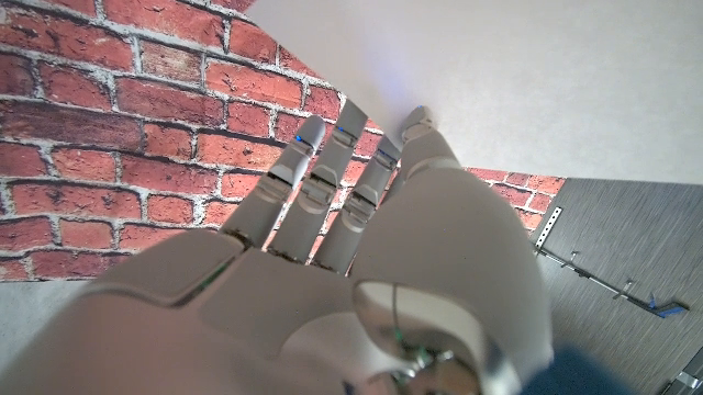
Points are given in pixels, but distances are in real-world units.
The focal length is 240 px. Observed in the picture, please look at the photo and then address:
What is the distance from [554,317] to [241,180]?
6.469ft

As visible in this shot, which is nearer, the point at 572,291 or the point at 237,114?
the point at 237,114

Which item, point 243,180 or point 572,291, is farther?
point 572,291

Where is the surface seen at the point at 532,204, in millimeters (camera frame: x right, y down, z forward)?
(653, 3, 862)

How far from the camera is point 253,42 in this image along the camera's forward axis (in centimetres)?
47.2

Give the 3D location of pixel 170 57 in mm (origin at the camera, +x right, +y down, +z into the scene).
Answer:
(-322, -246, 442)

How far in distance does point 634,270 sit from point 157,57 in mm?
2089

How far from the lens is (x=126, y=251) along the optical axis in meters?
0.501

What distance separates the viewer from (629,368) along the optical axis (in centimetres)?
125.5

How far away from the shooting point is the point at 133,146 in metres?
0.457

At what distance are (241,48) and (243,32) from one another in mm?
27

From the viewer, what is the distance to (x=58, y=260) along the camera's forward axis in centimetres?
46.5

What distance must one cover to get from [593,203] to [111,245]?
6.923 feet

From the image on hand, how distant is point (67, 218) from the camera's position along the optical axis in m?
0.455

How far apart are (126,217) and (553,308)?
2123 millimetres

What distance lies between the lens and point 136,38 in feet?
1.375

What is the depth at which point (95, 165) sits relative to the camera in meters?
0.446

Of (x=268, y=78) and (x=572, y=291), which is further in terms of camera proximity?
(x=572, y=291)

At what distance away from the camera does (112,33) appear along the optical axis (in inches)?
16.02

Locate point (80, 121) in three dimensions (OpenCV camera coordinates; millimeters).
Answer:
(-463, -132, 422)

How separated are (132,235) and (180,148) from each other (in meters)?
0.194
